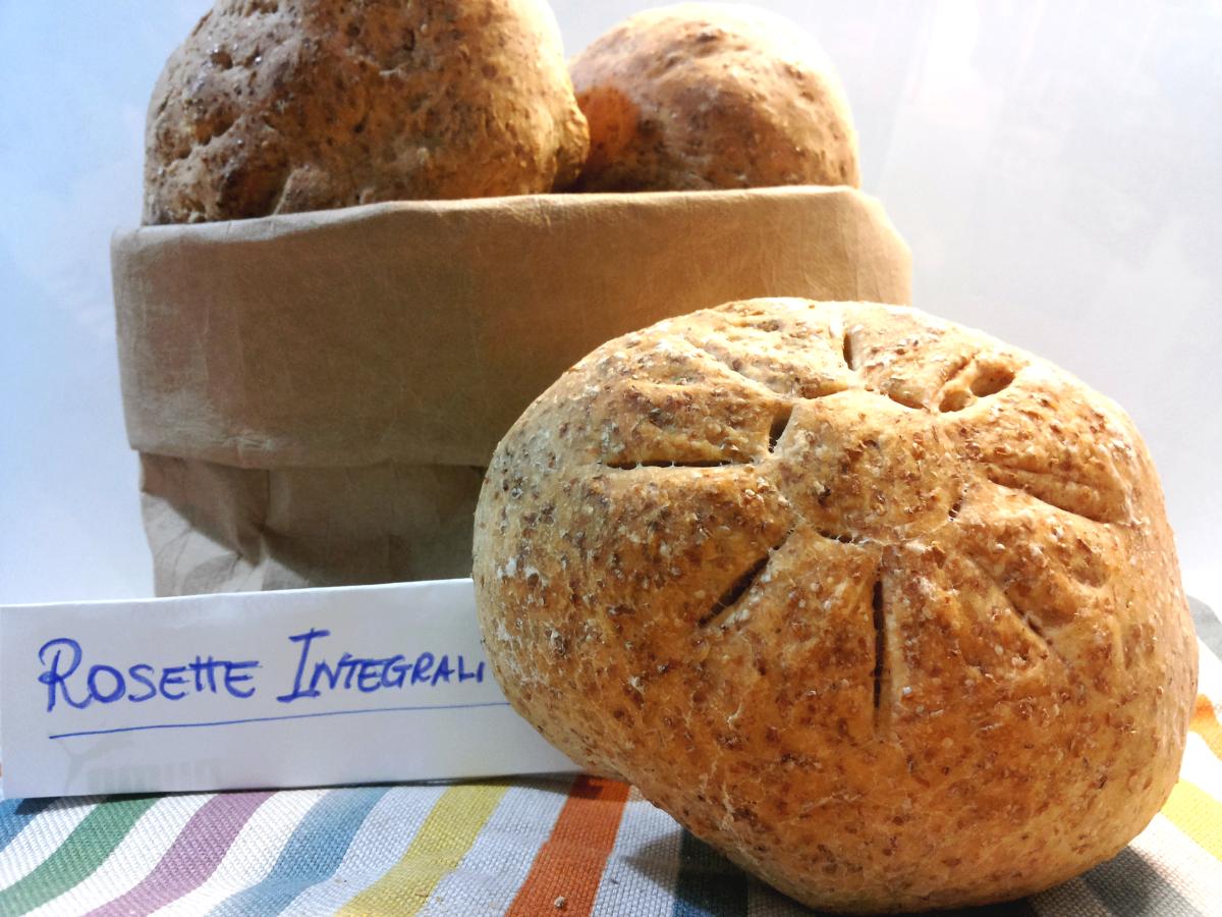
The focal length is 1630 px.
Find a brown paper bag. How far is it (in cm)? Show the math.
Position in the image: (417, 359)
Edges: (142, 450), (869, 200)
Span in pixels = sqrt((869 - 142)^2 + (450 - 200)^2) = 769 px
Physical span: about 15.5 cm
Distance from the camera = focal length * physical span / span in pixels = 1630 * 15.5 / 769 = 32.9 cm
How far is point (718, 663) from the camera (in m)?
0.248
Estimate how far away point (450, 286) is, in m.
0.319
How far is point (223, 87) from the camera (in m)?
0.326
